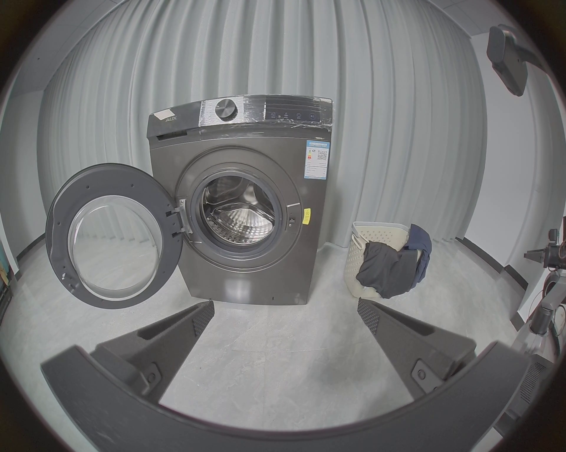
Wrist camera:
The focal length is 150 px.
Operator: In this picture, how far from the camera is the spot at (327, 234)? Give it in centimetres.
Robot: 117.6 cm
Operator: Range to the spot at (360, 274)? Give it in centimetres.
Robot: 61.9 cm
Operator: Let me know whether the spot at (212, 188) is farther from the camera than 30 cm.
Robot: yes
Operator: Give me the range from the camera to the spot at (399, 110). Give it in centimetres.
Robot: 77.2 cm
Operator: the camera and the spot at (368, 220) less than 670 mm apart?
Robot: no
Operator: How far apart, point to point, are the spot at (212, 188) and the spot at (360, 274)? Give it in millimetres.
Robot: 827 mm
